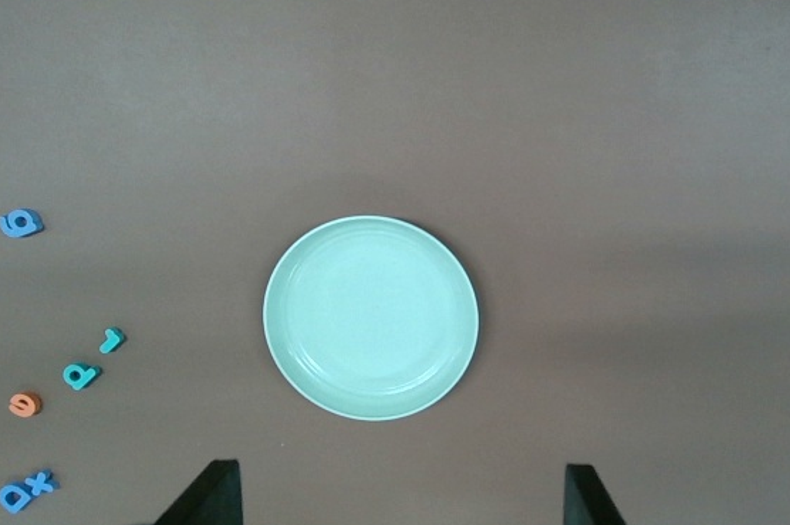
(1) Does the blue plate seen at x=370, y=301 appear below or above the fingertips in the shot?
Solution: Above
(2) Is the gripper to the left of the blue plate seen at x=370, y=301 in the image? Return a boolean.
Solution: False
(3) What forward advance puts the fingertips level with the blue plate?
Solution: 0.363m
